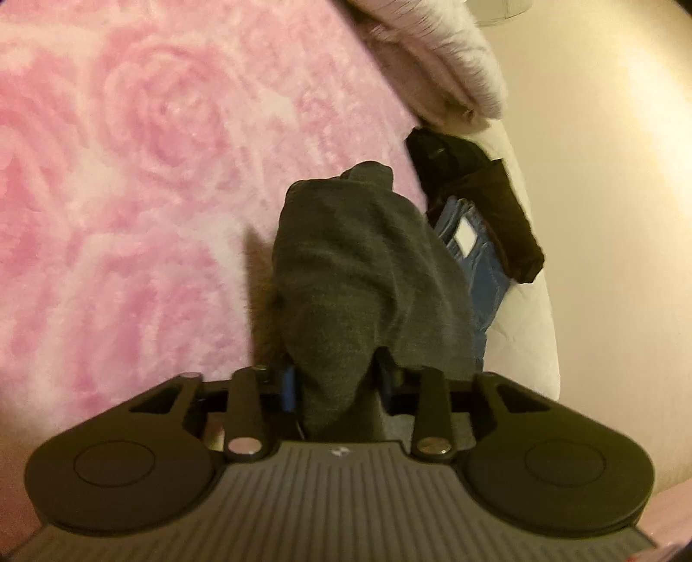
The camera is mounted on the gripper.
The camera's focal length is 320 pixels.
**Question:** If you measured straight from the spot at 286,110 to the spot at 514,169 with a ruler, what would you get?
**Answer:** roughly 32.6 inches

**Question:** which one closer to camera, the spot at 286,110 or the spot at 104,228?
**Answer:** the spot at 104,228

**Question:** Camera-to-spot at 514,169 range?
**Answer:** roughly 32.2 inches

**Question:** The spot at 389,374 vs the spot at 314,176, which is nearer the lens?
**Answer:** the spot at 389,374

